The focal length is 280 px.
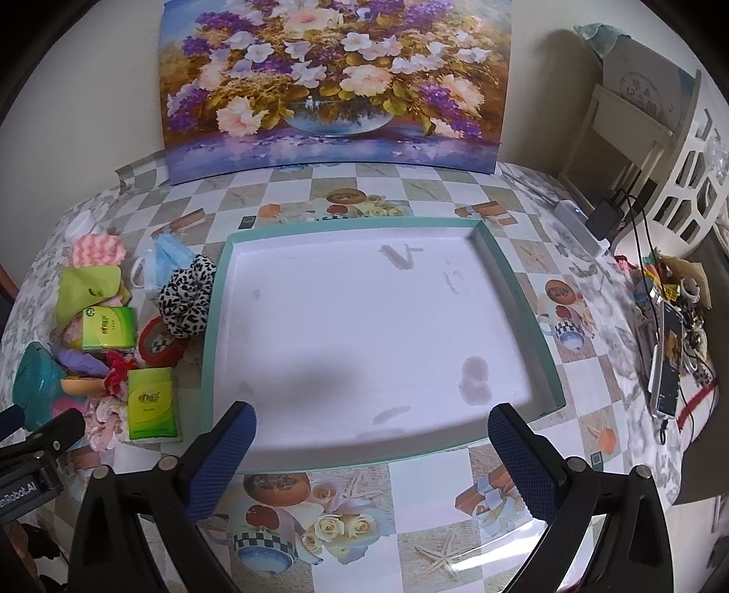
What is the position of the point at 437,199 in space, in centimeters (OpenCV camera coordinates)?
(9.7, -17.3, 36.3)

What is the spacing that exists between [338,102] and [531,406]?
472 millimetres

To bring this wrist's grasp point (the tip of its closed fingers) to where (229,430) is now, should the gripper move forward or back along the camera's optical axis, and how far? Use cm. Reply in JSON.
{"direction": "back", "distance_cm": 4.7}

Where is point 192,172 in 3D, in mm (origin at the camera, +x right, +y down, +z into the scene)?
(-308, -260, 365)

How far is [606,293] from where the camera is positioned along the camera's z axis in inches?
12.17

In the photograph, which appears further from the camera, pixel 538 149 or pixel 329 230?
pixel 538 149

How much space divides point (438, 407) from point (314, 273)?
0.572 feet

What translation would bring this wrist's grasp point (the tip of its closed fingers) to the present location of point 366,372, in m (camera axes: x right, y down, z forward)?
(-0.003, 0.006, 0.099)

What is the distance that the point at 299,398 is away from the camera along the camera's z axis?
0.700ft

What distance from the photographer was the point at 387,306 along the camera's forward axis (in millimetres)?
263

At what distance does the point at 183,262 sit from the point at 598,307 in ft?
1.73

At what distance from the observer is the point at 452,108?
1.134ft

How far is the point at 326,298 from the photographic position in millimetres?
263

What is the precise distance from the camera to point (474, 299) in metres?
0.28

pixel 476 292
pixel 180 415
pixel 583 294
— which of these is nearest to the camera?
pixel 180 415

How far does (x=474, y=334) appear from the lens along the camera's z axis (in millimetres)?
254

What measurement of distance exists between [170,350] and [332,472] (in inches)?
7.08

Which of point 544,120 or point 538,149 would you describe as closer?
point 544,120

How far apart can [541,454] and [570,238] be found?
1.463ft

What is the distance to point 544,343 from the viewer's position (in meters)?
0.22

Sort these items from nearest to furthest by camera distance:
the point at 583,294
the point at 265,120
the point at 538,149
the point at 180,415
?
the point at 180,415 → the point at 583,294 → the point at 265,120 → the point at 538,149

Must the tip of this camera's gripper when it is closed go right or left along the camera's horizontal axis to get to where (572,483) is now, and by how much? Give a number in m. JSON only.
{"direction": "right", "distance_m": 0.054}

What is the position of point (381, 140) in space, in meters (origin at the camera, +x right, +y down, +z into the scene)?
(0.019, -0.290, 0.382)

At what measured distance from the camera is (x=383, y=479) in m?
0.19

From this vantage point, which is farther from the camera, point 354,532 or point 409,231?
point 409,231

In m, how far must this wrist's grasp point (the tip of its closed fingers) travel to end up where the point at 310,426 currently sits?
0.10

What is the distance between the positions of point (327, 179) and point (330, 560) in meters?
0.45
